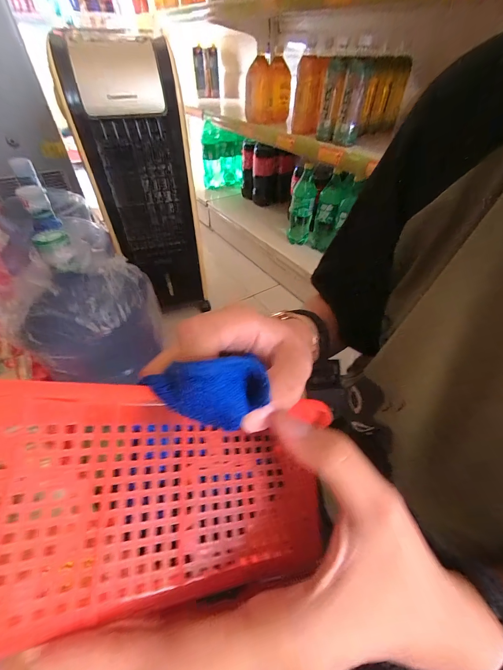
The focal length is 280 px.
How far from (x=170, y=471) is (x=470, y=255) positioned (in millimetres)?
209

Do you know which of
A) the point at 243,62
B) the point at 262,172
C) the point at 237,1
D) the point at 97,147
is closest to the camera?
the point at 97,147

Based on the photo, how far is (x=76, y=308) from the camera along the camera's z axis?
19.57 inches

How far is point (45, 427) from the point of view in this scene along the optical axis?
0.332ft

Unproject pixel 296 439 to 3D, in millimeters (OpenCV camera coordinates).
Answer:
(18, 42, 114)

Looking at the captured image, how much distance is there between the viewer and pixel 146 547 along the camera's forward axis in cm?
10.4

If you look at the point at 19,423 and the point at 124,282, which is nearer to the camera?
the point at 19,423

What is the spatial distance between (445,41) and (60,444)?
1344mm

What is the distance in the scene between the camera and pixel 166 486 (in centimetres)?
11.5

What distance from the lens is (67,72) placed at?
23.51 inches

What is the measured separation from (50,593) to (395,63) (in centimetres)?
125.0

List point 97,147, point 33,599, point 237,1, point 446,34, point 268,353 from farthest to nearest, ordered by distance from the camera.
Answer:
point 237,1
point 446,34
point 97,147
point 268,353
point 33,599

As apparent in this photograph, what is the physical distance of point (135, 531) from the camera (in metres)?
0.10

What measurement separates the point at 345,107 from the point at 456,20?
457mm

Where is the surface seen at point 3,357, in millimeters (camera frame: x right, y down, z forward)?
(-568, 51, 643)

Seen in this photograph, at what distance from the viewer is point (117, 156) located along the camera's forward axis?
711mm

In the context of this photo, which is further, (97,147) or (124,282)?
(97,147)

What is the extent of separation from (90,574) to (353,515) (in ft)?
0.31

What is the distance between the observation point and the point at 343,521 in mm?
110

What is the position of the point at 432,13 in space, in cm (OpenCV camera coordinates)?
(49.6, -88.3, 76.9)

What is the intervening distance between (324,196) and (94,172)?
0.73 meters

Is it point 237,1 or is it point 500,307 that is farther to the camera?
point 237,1

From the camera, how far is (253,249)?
4.253 ft
